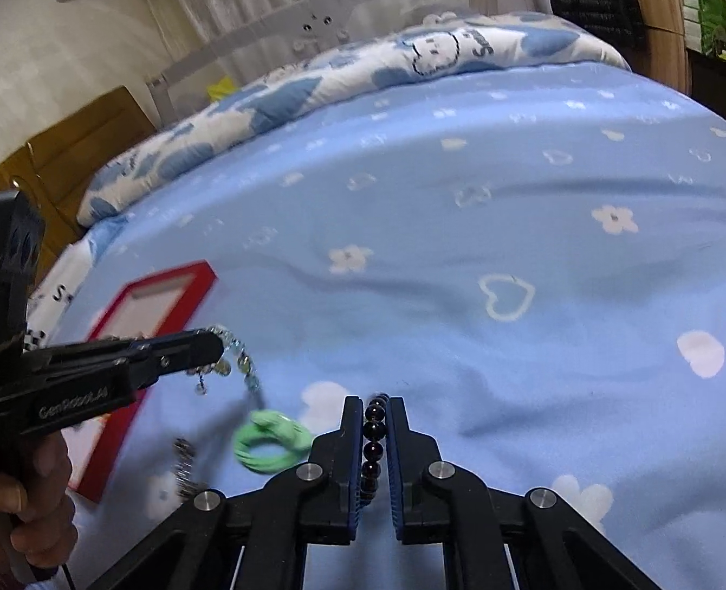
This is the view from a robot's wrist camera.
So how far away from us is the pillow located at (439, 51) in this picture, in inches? 29.1 in
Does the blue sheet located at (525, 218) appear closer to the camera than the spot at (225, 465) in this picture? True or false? false
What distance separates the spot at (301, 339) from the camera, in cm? 24.5 cm
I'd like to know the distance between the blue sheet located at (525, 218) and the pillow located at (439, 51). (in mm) 788 mm
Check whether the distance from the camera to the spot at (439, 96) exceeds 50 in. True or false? false
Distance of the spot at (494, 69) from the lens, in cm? 73.5 cm
